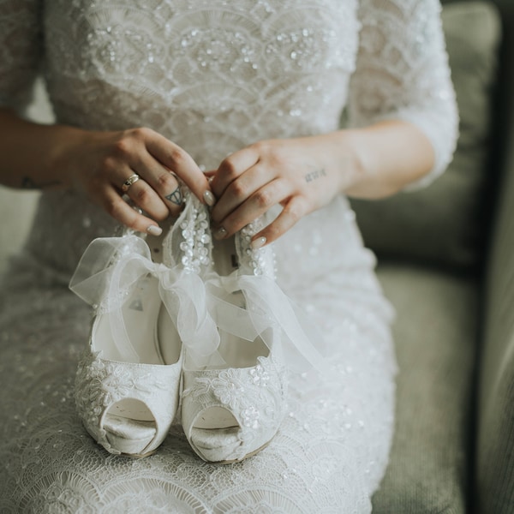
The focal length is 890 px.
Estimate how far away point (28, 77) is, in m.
0.904
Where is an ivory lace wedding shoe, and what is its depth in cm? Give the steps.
Location: (140, 331)
Edge pixels: (116, 451), (188, 194)
Apparent span = sqrt((188 - 116)**2 + (451 - 194)**2) = 267 px
Physical span ~ 22.0 cm
Depth = focal length * physical span / apparent span = 890 * 22.0 / 267 = 73.3 cm
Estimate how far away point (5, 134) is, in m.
0.870
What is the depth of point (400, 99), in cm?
94.2
